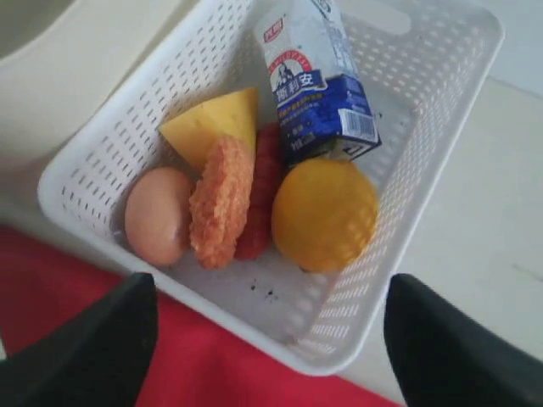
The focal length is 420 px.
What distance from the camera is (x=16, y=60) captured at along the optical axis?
0.136m

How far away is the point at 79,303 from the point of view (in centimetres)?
22.8

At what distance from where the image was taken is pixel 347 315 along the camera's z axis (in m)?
0.187

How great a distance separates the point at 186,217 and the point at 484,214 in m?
0.193

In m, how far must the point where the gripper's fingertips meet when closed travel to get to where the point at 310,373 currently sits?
0.050

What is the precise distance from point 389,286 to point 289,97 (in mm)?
150

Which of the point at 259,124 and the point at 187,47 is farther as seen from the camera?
the point at 259,124

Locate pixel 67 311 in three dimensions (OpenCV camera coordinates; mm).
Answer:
(-108, 67, 226)

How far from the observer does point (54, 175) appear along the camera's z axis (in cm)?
17.7

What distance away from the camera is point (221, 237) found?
0.210 metres

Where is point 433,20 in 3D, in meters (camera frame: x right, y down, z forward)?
(0.095, -0.097, 0.246)

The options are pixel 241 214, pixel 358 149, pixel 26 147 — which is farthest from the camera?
pixel 358 149

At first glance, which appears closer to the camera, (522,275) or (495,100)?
(522,275)

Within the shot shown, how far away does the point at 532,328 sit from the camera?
9.87 inches

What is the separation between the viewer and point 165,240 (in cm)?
22.1

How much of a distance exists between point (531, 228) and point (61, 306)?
289 millimetres

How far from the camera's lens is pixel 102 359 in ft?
0.276

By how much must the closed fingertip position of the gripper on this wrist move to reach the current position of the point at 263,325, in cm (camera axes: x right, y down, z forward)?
(-0.5, 4.5, 11.8)

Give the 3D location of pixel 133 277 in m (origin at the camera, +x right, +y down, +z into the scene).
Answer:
(-0.036, 0.024, 0.111)

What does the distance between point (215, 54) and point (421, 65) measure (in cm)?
13.2

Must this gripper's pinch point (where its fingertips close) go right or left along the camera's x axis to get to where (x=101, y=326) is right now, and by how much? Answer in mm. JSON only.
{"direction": "left", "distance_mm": 36}

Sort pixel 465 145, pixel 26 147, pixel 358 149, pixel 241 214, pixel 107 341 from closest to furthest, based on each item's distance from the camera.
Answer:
pixel 107 341 < pixel 26 147 < pixel 241 214 < pixel 358 149 < pixel 465 145

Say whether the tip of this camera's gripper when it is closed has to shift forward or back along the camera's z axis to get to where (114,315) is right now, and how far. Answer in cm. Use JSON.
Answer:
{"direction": "back", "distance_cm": 3.0}

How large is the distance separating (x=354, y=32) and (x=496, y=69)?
11.5 cm

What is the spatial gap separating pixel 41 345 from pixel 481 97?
1.055ft

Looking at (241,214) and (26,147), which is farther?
(241,214)

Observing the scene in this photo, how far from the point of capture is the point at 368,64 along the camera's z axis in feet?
0.957
